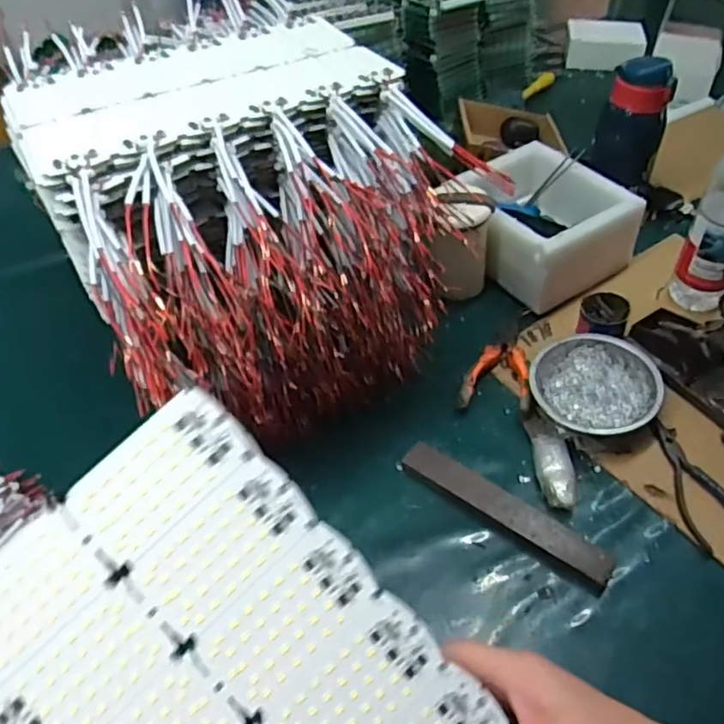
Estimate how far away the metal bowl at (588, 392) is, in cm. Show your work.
Edges: (530, 385), (664, 385)
Real size ≈ 14.3 cm
Apparent size = 664 - 530 = 134 px
Focal length ≈ 620 px
Depth = focal length * real size / apparent size = 620 * 14.3 / 134 = 66.2 cm
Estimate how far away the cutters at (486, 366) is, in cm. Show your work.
Edges: (458, 395), (531, 395)
Real size ≈ 8.2 cm
Apparent size = 531 - 458 = 73 px
Depth = focal length * real size / apparent size = 620 * 8.2 / 73 = 69.6 cm
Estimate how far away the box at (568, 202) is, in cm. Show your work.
Edges: (540, 141), (540, 315)
Real size ≈ 22.3 cm
Apparent size = 315 - 141 = 174 px
Depth = focal length * real size / apparent size = 620 * 22.3 / 174 = 79.5 cm
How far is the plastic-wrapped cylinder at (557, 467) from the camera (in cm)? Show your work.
Edges: (547, 434), (562, 510)
Real size ≈ 7.6 cm
Apparent size = sqrt((562 - 547)^2 + (510 - 434)^2) = 77 px
Depth = focal length * real size / apparent size = 620 * 7.6 / 77 = 61.2 cm
